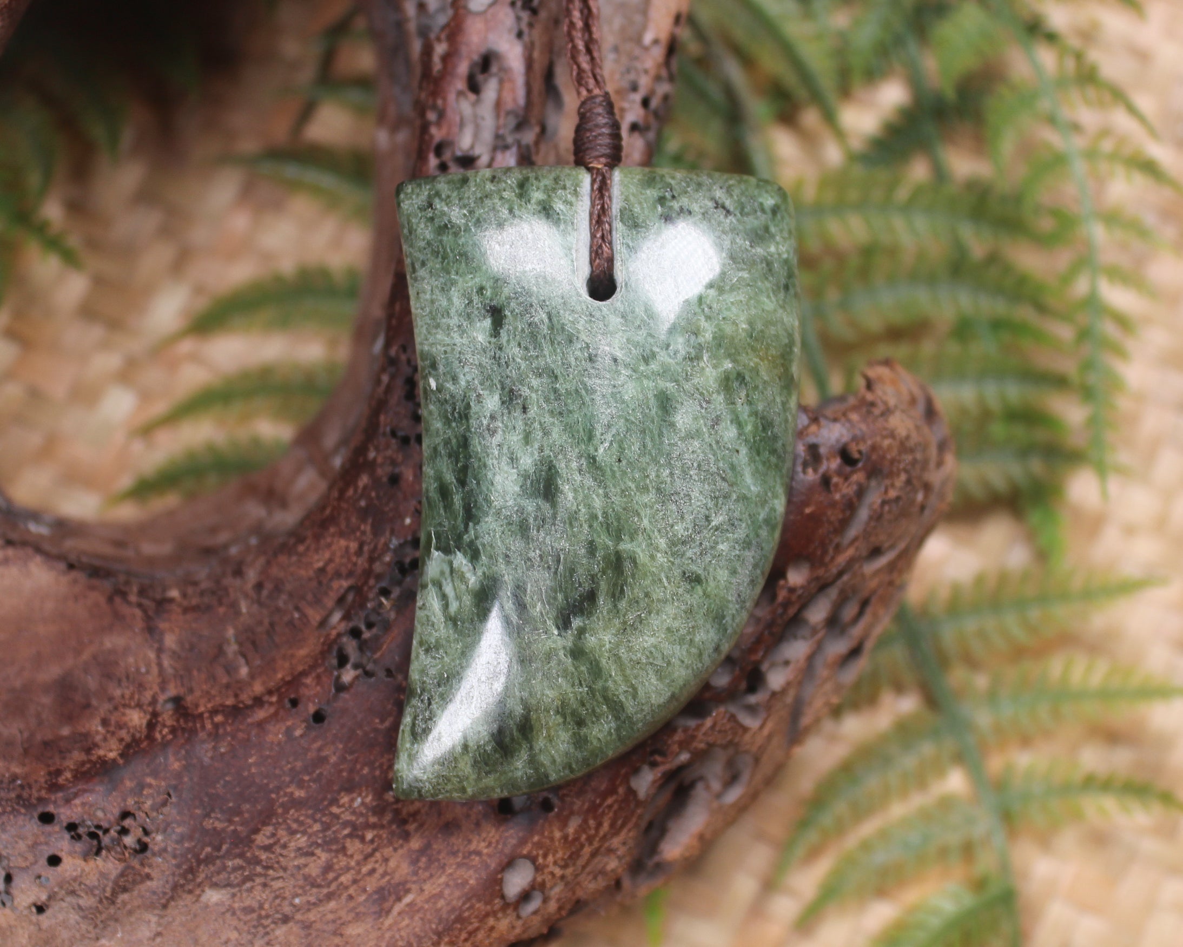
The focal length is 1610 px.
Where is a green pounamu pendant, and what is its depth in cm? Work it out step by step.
Position in the image: (588, 462)
Endpoints: (517, 793), (640, 168)
Span in pixels = sqrt((640 - 517)**2 + (793 - 168)**2) = 637 px
Actual span ~ 5.5 cm
Depth = focal length * actual span / span in pixels = 1610 * 5.5 / 637 = 13.9 cm
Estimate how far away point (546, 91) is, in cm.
15.6
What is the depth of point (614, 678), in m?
0.138
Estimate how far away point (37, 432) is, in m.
0.201
